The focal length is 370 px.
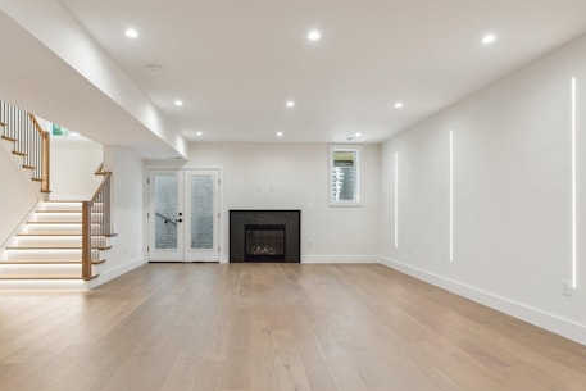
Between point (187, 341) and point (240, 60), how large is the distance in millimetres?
2797

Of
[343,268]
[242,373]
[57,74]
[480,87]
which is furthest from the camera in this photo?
[343,268]

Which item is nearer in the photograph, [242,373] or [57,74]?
[242,373]

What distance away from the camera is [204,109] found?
5745 mm

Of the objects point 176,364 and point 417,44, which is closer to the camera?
point 176,364

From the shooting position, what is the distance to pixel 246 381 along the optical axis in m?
2.35

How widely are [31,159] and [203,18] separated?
17.9ft

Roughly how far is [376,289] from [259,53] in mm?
3672

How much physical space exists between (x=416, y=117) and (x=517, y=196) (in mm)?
2554

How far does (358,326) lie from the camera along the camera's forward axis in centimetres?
366

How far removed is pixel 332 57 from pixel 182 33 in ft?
4.91

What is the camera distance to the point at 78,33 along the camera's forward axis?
3034mm

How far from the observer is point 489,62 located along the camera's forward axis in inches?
162

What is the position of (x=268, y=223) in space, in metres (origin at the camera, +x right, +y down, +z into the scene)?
(-0.57, 0.64, 8.38)

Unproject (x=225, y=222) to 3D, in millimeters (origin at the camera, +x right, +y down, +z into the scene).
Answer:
(-1559, 618, 8345)

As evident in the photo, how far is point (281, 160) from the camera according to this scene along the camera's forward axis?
8588mm

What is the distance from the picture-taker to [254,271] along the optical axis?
23.4 ft

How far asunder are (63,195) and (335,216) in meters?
6.00

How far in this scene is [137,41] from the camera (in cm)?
341

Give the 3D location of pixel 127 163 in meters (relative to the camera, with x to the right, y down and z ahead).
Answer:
(-3.25, -0.62, 7.11)

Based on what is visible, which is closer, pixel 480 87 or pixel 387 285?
pixel 480 87

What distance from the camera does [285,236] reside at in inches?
331

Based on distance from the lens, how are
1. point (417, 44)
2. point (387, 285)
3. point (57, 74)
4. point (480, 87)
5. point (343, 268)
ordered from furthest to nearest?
1. point (343, 268)
2. point (387, 285)
3. point (480, 87)
4. point (417, 44)
5. point (57, 74)
